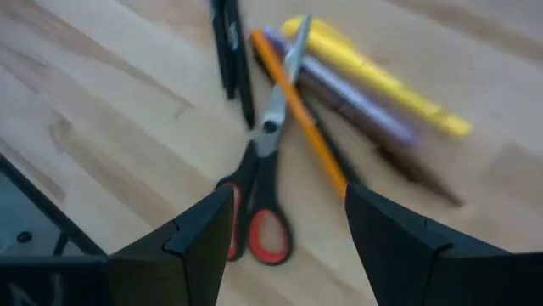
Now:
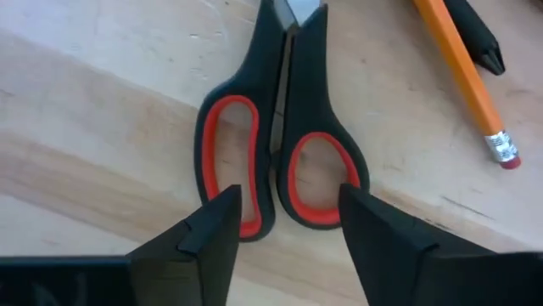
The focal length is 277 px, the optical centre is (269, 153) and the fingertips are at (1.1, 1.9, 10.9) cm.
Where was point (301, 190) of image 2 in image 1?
[260, 239]
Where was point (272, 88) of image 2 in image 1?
[251, 182]
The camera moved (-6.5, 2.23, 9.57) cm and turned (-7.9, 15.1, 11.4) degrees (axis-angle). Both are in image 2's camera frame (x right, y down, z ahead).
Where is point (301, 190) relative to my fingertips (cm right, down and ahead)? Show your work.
Match in image 1: (260, 239)
Lens distortion: small
Corrected for the turn = (260, 239) rotated by (7.9, -15.1, -11.4) degrees = (200, 208)
Disparity in x = 200 - 301 = -101 px
Pixels from centre = 200 - 269 = -69 px
Depth = (focal length · move right - pixels from centre · move ahead) / disparity = (277 · (-6.5) - (-69) · 9.57) / (-101) = (-1800.5 - (-660.33)) / (-101) = -1140.17 / (-101) = 11.3 cm
Right of the camera = (x - centre x) · depth / focal length = (301 - 269) · 11.3 / 277 = 1.3 cm
Down from the camera = (y - centre y) · depth / focal length = (190 - 153) · 11.3 / 277 = 1.5 cm
From the fingertips = (right, down, depth) - fingertips = (1.3, 1.5, 11.3) - (1.1, 1.9, 10.9) = (0.2, -0.4, 0.4) cm
Between the fingers? yes
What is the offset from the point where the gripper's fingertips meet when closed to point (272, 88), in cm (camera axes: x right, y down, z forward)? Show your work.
Match in image 1: (251, 182)
Lens distortion: small
Corrected for the turn = (251, 182) rotated by (7.9, -15.1, -11.4) degrees = (178, 155)
Disparity in x = 178 - 272 = -94 px
Pixels from centre = 178 - 269 = -91 px
Depth = (focal length · move right - pixels from centre · move ahead) / disparity = (277 · (-6.5) - (-91) · 9.57) / (-94) = (-1800.5 - (-870.87)) / (-94) = -929.63 / (-94) = 9.9 cm
Right of the camera = (x - centre x) · depth / focal length = (272 - 269) · 9.9 / 277 = 0.1 cm
Down from the camera = (y - centre y) · depth / focal length = (88 - 153) · 9.9 / 277 = -2.3 cm
From the fingertips = (right, down, depth) - fingertips = (0.1, -2.3, 9.9) - (1.1, 1.9, 10.9) = (-1.0, -4.2, -1.0) cm
Between the fingers? no
